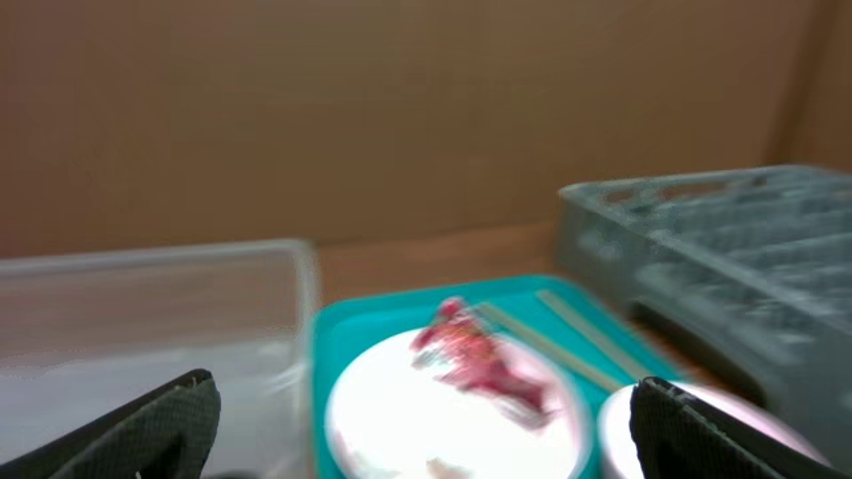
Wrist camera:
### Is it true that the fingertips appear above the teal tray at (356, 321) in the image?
no

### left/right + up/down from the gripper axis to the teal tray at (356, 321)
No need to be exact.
74 millimeters left and 200 millimeters down

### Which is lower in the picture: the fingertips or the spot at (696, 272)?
the fingertips

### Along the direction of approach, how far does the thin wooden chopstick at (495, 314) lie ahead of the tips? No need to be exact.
~309 millimeters

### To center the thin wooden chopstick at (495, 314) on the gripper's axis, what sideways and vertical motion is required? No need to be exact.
73 millimeters right and 202 millimeters down

